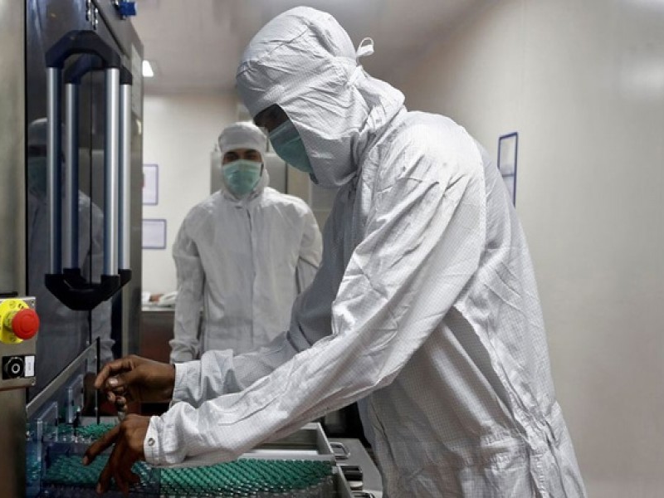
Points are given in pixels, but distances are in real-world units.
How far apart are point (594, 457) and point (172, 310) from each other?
8.77 ft

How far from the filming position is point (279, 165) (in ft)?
13.8

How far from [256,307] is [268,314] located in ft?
0.18

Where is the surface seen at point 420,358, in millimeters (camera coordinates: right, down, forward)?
(126, 157, 965)

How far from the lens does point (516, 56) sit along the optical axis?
9.31ft

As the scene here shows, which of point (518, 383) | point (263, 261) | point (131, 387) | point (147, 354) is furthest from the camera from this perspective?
point (147, 354)

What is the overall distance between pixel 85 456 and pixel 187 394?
0.29 meters

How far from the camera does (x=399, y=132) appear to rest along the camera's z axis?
981 mm

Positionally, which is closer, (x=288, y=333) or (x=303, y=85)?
(x=303, y=85)

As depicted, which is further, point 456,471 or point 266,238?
point 266,238

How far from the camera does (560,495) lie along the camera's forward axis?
993 millimetres

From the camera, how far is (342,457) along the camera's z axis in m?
1.27

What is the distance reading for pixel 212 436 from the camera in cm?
82

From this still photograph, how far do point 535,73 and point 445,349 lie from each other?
79.3 inches

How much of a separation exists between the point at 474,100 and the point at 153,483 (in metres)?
2.67

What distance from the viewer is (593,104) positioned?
2.19 meters

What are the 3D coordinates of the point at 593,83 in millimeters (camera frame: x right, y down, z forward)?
(850, -538, 2201)

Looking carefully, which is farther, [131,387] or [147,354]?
[147,354]

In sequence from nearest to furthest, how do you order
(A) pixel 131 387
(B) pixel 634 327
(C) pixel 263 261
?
(A) pixel 131 387 < (B) pixel 634 327 < (C) pixel 263 261

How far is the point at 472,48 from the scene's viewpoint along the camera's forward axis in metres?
3.25

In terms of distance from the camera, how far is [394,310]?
0.86 meters

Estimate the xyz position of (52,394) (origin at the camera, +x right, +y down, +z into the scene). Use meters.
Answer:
(-0.45, 0.24, 1.08)

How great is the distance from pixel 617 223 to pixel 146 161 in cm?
387
